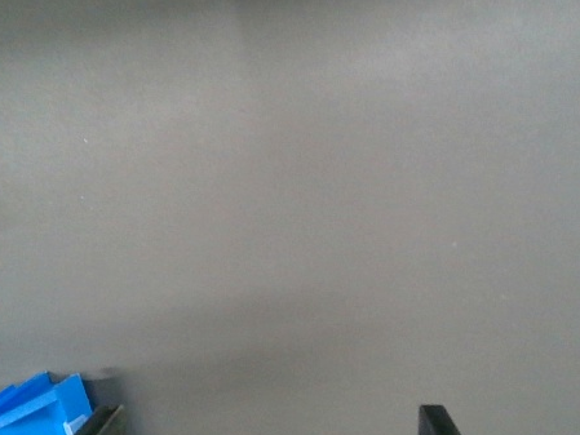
**Question:** Between pixel x=30, y=145 and pixel x=392, y=356, what's the distance in inches?
**Answer:** ~20.3 in

**Question:** depth from camera for pixel x=308, y=405
(Unit: inches)
**Answer:** ~25.0 in

**Question:** What is the depth value of pixel x=30, y=145 in inches?
**Answer:** ~24.3 in

**Question:** What's the camera depth reading for pixel x=450, y=267 in inches?
**Answer:** ~23.0 in

**Question:** Depth reading at pixel x=207, y=347 in inches?
**Answer:** ~25.1 in

